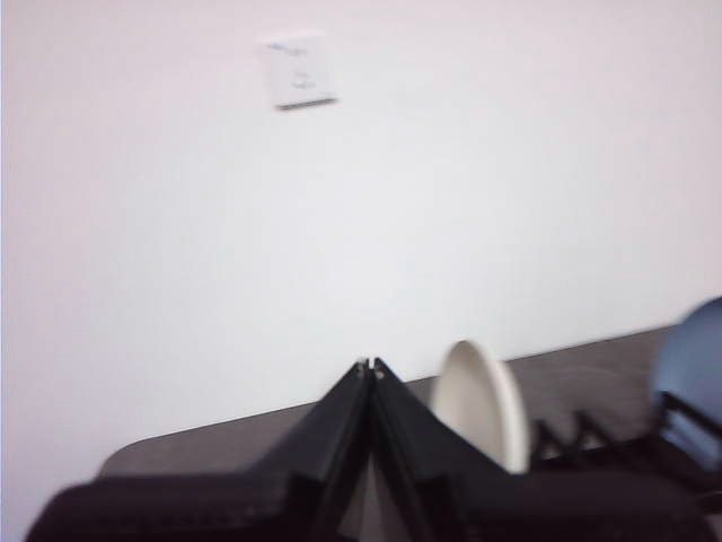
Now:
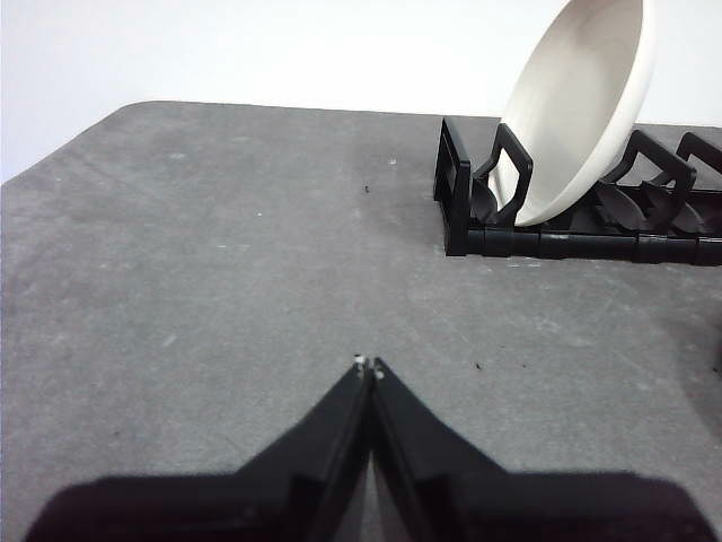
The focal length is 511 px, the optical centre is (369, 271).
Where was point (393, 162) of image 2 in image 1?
hidden
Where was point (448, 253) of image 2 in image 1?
out of view
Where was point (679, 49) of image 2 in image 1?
[552, 289]
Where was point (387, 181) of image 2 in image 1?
hidden
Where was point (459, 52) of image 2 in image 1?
[383, 336]
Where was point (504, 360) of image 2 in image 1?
out of view
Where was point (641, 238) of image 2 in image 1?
hidden
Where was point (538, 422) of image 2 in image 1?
out of view
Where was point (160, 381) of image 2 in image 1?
out of view
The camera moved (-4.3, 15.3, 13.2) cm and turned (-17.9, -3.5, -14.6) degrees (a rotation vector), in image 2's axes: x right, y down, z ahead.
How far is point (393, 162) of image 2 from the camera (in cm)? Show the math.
In image 1: hidden, so can't triangulate
Depth ≈ 57.9 cm
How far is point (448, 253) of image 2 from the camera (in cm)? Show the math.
In image 1: out of view, so can't triangulate
Depth ≈ 41.5 cm
